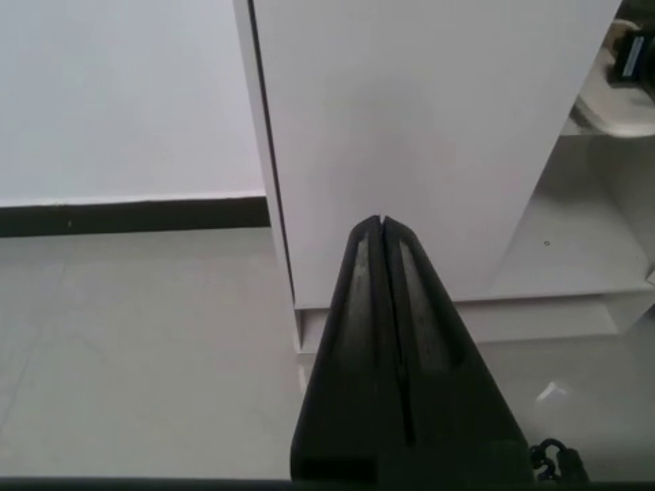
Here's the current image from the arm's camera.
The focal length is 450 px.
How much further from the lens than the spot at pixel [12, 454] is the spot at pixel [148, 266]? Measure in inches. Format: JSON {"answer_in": 6.9}
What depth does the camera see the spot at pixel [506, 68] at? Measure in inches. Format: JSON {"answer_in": 13.6}
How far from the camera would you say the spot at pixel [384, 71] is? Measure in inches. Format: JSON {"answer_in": 13.4}
